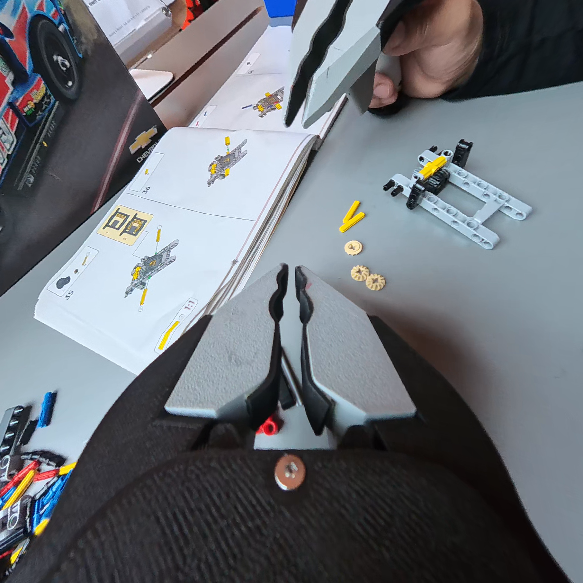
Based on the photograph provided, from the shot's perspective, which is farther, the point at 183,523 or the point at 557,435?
the point at 557,435

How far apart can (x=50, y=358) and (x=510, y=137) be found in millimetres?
424

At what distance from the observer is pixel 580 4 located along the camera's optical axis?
0.636 ft

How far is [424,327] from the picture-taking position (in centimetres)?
16.0

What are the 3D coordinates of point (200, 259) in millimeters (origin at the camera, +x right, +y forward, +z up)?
(-79, 224, 28)

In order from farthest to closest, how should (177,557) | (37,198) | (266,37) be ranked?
1. (266,37)
2. (37,198)
3. (177,557)

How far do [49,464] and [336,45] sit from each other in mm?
321

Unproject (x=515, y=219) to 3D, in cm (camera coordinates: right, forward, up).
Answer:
(15.5, 17.8, 5.0)

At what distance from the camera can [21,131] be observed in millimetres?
236

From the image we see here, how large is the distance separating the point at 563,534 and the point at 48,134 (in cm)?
45.3

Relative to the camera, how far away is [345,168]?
0.241 meters

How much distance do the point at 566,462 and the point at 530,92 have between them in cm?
29.4

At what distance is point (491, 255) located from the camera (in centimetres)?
17.1

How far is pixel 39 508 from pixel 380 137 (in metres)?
0.379

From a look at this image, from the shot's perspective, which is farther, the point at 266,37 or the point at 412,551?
the point at 266,37

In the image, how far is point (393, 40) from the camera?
7.33 inches

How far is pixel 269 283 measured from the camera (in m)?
0.113

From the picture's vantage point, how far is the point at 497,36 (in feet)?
0.692

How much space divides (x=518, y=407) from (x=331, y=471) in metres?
0.137

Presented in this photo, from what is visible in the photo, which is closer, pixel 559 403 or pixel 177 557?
pixel 177 557

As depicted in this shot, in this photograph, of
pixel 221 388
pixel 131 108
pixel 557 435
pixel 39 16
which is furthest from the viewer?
pixel 131 108

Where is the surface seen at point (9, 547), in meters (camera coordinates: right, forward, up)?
(-0.163, 0.151, -0.148)

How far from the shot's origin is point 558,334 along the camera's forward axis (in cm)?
14.1
